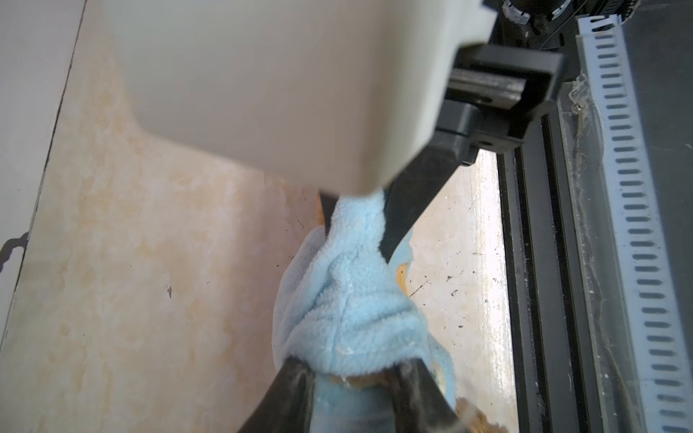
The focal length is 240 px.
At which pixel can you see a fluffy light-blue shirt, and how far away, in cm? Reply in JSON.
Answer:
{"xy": [348, 300], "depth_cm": 8.4}

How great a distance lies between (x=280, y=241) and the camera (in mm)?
303

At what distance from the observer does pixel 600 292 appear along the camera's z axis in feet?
0.745

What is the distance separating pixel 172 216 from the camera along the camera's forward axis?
344mm

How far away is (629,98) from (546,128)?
80 millimetres

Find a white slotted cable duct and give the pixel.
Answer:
(630, 224)

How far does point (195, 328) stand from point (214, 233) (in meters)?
0.114

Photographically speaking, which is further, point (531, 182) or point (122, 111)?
point (122, 111)

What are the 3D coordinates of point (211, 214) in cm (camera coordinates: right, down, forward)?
(-19.0, 1.1, 33.1)

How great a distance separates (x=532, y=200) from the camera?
0.255 meters

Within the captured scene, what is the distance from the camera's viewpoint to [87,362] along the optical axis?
13.04 inches

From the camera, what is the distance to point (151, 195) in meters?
0.358

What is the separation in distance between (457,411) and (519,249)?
159mm

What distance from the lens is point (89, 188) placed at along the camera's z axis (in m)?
0.386

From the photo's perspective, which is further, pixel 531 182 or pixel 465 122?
pixel 531 182

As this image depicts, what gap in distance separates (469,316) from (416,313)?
20.2 cm

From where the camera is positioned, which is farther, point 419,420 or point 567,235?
point 567,235

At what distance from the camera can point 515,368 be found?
233mm

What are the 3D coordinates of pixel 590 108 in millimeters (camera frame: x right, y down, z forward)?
(252, -95, 253)
